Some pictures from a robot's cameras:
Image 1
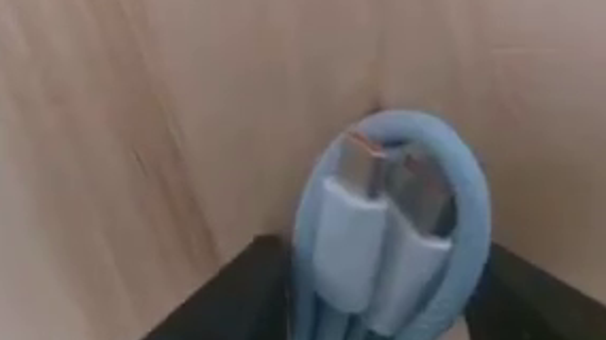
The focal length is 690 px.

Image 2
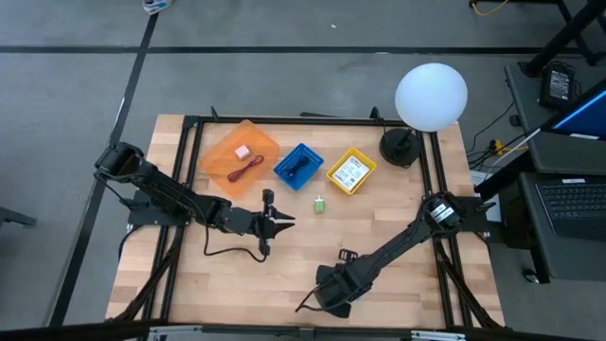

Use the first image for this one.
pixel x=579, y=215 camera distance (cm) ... 10
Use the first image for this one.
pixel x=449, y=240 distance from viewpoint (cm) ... 9
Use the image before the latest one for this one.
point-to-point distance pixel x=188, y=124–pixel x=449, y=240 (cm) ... 4
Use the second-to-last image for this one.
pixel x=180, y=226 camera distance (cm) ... 10
